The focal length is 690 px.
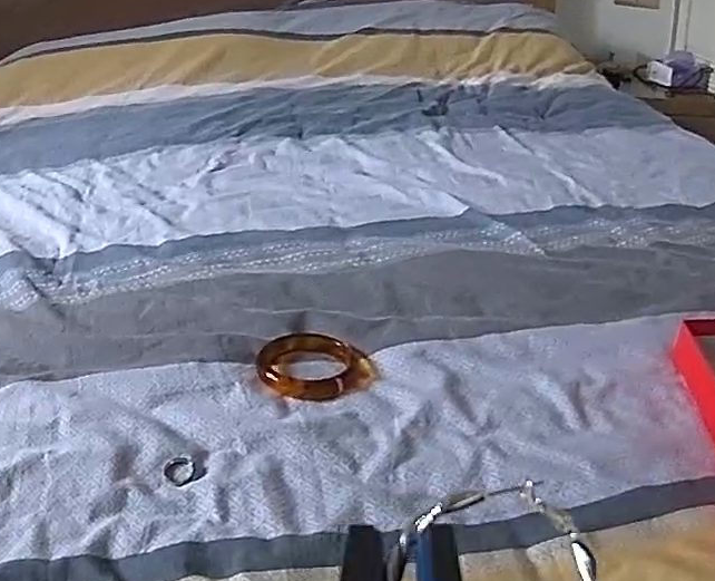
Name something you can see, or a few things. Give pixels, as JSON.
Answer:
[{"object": "twisted silver bangle", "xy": [574, 574]}]

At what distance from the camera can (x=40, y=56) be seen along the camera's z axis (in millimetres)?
1430

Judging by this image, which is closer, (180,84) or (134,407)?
(134,407)

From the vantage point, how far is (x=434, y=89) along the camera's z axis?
1.322m

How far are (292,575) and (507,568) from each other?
0.391 ft

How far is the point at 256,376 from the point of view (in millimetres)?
505

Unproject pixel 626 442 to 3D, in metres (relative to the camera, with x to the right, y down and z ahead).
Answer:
(0.182, 0.100, 0.430)

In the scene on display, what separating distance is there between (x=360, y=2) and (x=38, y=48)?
811 millimetres

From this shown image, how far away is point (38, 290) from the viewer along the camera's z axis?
2.096 feet

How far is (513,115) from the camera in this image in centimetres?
118.8

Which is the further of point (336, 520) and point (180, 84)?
point (180, 84)

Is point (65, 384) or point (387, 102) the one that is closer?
point (65, 384)

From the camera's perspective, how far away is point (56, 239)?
0.745 meters

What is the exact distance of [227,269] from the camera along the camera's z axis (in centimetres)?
66.5

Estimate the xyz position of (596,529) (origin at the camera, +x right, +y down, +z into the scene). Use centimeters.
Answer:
(14.1, 14.0, 37.1)

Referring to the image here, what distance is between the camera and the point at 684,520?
1.208ft

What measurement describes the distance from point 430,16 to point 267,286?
121.7 centimetres

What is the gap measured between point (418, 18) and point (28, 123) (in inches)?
36.79
